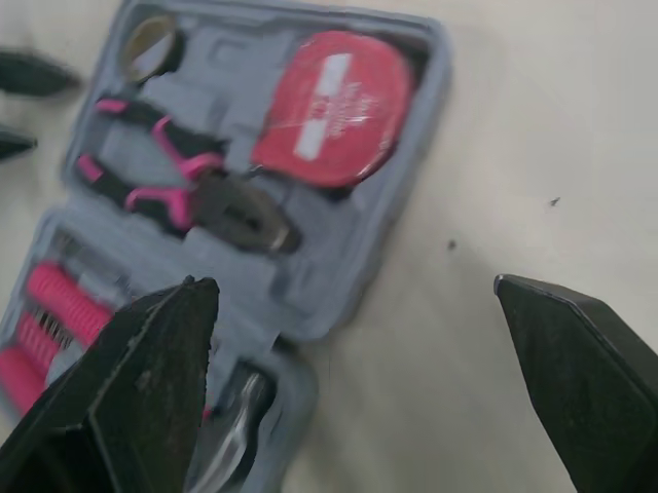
Compare the surface at x=73, y=191 with the surface at x=168, y=401: which one is closer to the camera?
surface at x=168, y=401
which is deeper the surface at x=271, y=175 or the surface at x=103, y=137
surface at x=103, y=137
how much farther is the surface at x=325, y=354 compared to the surface at x=633, y=430
In mm, please. Digits only.
102
How far is the surface at x=168, y=401 to the surface at x=502, y=186? In mm, please. Digits only.
122
The surface at x=325, y=354 from the surface at x=633, y=430, distance? In mm, please. Digits only.
112
